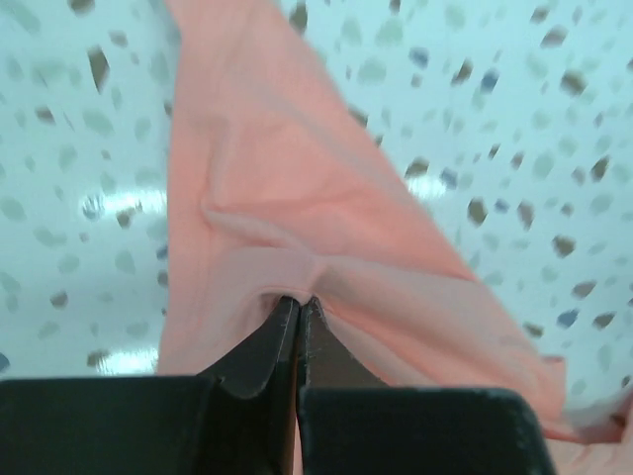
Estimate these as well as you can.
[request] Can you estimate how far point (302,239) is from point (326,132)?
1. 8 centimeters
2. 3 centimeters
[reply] 1.
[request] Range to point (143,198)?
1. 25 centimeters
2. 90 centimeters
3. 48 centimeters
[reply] 1.
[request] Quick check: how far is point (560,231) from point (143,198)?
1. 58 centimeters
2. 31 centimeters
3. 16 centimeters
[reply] 2.
